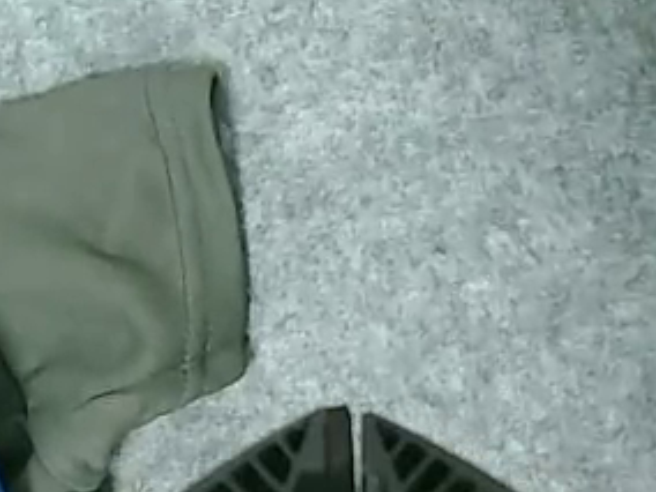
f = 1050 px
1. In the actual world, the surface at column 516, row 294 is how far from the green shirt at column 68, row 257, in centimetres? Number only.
11.5
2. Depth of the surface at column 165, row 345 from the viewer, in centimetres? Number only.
27.4
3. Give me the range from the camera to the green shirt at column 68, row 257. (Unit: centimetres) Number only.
27.6
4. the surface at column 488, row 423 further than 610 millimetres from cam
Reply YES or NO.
NO
